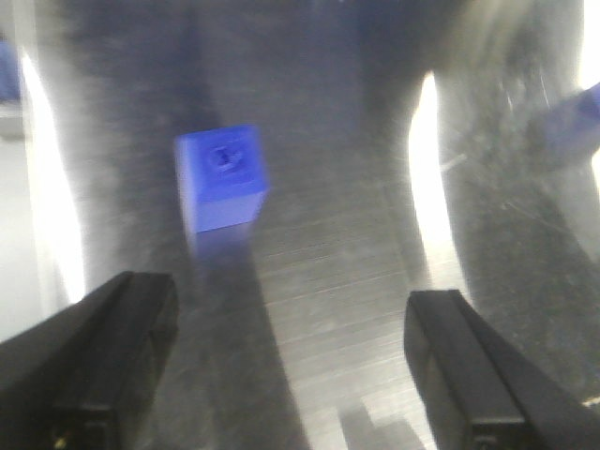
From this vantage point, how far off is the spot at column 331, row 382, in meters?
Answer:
0.310m
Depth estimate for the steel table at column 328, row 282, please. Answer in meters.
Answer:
0.333m
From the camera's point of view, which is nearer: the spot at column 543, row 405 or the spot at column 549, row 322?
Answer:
the spot at column 543, row 405
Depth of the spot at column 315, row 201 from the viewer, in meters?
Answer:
0.352m
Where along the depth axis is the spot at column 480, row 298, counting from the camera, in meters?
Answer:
0.355m
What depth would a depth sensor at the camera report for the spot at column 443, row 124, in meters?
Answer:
0.403m
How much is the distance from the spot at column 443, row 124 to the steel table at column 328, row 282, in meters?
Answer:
0.179m
